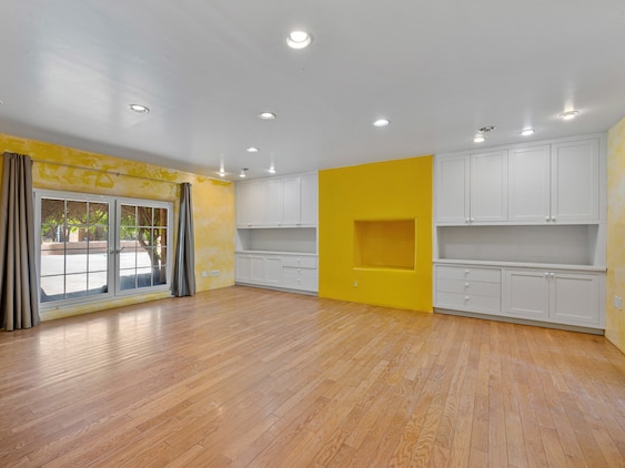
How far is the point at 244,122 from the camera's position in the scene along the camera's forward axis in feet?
10.8

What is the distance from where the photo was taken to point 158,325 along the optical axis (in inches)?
155

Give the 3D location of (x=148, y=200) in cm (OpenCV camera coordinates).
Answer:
(-301, -61, 532)

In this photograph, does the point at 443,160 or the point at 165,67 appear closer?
the point at 165,67

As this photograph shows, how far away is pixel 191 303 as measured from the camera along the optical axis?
5238mm

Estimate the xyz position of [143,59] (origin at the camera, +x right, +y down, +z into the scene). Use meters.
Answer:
(-1.19, -1.23, 2.06)

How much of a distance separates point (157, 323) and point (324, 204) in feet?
11.5

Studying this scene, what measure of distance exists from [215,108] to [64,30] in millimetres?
1291

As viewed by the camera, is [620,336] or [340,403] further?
[620,336]

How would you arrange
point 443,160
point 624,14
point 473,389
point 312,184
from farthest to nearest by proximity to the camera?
point 312,184
point 443,160
point 473,389
point 624,14

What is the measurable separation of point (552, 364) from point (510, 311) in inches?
53.6

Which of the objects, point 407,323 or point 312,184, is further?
point 312,184

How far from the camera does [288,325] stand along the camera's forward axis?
4031 mm

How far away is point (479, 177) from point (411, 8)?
346 cm

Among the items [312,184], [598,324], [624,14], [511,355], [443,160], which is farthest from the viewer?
[312,184]

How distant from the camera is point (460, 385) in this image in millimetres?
2531

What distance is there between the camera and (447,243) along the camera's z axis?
5.16 meters

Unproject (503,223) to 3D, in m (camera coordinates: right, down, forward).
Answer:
(2.67, -0.15, 4.42)

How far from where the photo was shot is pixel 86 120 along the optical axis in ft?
10.3

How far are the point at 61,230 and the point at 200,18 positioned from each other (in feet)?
13.5

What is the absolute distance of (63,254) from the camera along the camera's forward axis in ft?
13.9

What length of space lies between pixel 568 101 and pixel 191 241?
5.73m

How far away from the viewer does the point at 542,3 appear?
66.6 inches
